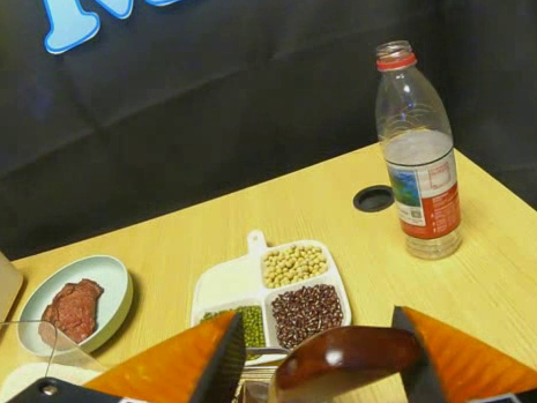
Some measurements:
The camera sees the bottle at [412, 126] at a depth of 269 mm.
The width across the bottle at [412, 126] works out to 55 mm.
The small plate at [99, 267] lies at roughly 458 mm from the camera.
